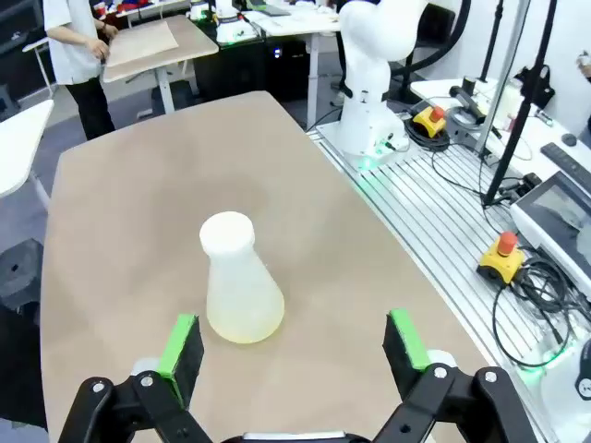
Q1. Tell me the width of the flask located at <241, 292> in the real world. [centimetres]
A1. 6.9

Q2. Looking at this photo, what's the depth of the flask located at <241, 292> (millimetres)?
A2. 344

